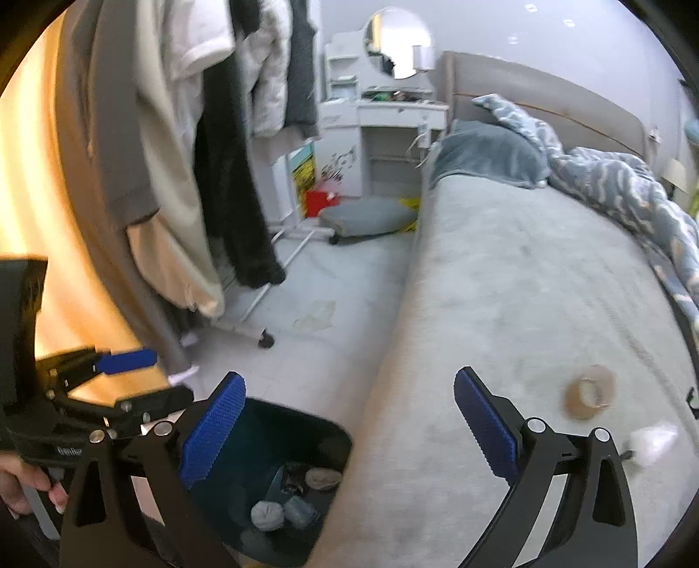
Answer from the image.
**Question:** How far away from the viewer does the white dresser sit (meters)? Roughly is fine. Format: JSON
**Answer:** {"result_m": 1.2}

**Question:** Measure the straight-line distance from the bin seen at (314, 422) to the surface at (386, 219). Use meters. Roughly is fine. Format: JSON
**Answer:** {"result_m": 1.1}

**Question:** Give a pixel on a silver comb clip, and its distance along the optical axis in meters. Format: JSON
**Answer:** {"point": null, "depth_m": null}

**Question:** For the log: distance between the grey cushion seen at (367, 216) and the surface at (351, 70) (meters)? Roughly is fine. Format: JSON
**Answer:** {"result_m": 1.1}

